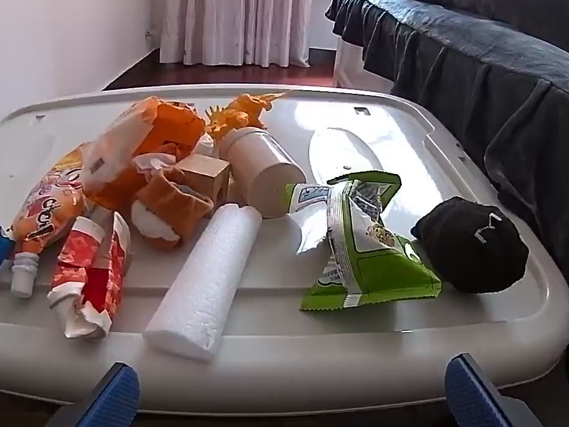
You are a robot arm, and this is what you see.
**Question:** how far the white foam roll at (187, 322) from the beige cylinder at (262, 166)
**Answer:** 130 mm.

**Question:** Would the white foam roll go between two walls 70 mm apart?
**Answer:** Yes.

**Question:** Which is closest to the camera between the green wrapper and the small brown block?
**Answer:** The green wrapper.

